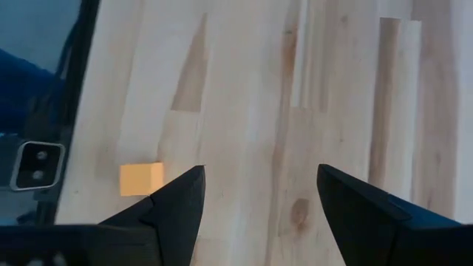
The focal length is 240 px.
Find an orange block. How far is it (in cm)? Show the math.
Location: (142, 178)
Opposite edges: (120, 180), (163, 178)
Size in the image = sqrt((163 - 120)^2 + (180 - 178)^2) = 43 px
Physical size: about 4.0 cm
Distance = focal length * physical size / size in the image = 240 * 4.0 / 43 = 22.3 cm
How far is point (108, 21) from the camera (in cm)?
26.9
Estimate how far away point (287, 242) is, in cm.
23.9
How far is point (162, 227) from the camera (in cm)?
6.1
